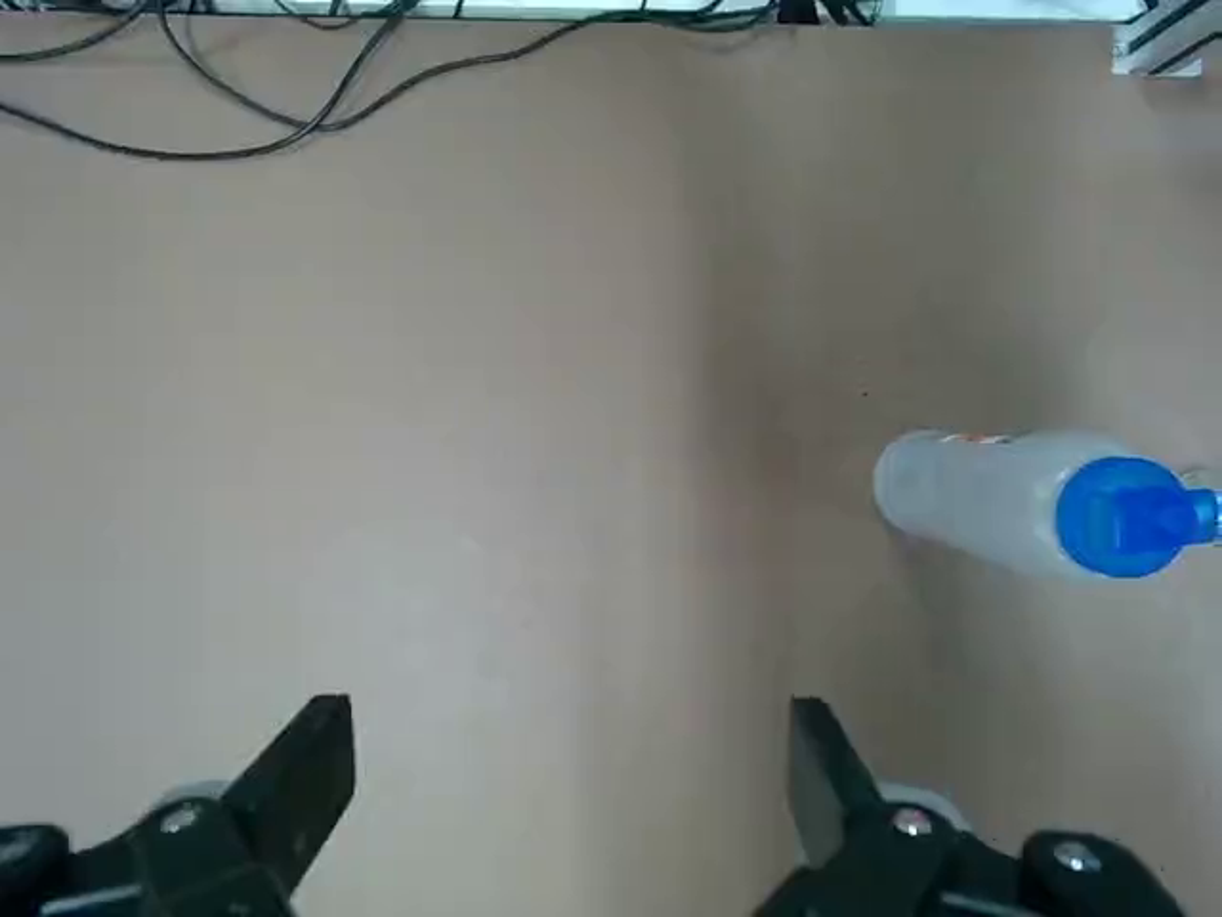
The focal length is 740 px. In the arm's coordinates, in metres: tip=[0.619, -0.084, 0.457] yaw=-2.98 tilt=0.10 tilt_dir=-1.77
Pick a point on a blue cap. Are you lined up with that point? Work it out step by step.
Blue cap: pixel (1127, 514)
Where the gripper would land: (593, 514)
Offset right in the picture ~ 0.276 m
Offset up in the picture ~ 0.021 m
Picture right, in the arm's axes = (cos(yaw), sin(yaw)) = (cos(-2.98), sin(-2.98)) = (-0.987, -0.161)
Picture up, in the arm's axes = (-sin(yaw), cos(yaw)) = (0.161, -0.987)
Move = offset right * picture right + offset up * picture up = 0.276 * (-0.987, -0.161) + 0.021 * (0.161, -0.987) = (-0.269, -0.065) m
Goal = tip + move = (0.619, -0.084) + (-0.269, -0.065) = (0.350, -0.149) m
Distance to move = sqrt((-0.269)**2 + (-0.065)**2) = 0.277 m
Lined up (within 0.02 m)? 0.277 >= 0.02, so no
